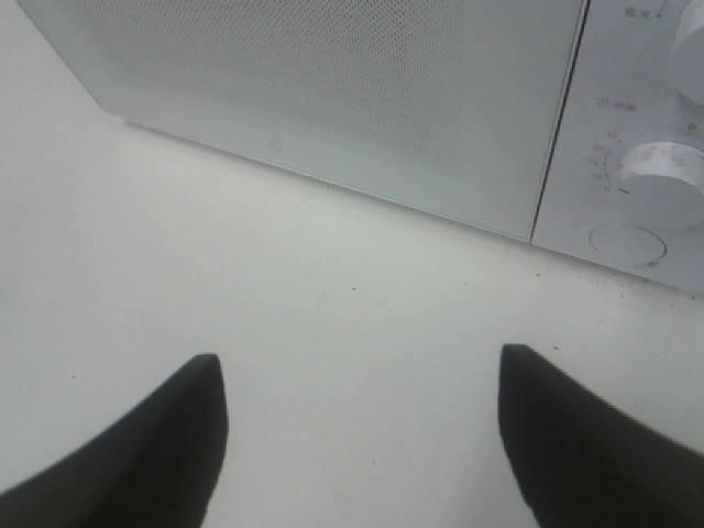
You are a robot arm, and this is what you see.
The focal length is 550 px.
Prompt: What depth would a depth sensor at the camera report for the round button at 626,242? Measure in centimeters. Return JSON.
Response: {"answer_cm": 27.8}

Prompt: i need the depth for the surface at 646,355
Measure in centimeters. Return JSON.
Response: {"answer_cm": 30.1}

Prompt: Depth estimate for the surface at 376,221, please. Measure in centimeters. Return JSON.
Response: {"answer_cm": 35.5}

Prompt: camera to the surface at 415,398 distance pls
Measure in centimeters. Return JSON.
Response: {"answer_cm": 30.3}

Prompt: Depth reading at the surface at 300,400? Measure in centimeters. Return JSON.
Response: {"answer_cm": 30.9}

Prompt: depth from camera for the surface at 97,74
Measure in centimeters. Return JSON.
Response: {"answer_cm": 38.4}

